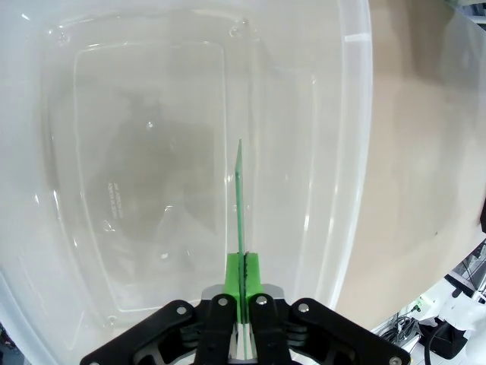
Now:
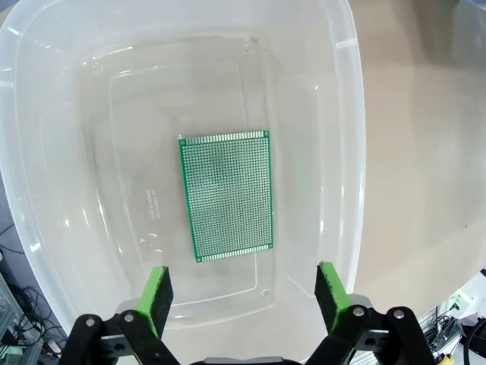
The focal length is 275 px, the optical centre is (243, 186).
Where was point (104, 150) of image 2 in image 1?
[63, 134]
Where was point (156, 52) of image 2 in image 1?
[131, 25]
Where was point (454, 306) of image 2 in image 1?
[415, 308]
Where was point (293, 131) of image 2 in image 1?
[276, 126]
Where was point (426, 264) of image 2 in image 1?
[395, 269]
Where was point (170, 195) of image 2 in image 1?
[134, 189]
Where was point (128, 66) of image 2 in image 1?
[98, 39]
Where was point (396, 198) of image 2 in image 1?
[373, 203]
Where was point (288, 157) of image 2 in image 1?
[267, 154]
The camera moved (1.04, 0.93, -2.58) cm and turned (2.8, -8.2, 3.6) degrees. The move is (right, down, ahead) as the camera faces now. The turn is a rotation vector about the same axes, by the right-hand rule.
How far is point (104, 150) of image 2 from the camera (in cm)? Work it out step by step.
In image 1: (63, 134)
Lens distortion: too large to triangulate
Depth: about 21.1 cm
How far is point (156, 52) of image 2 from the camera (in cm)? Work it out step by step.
In image 1: (131, 25)
Lens distortion: too large to triangulate
Depth: about 20.0 cm
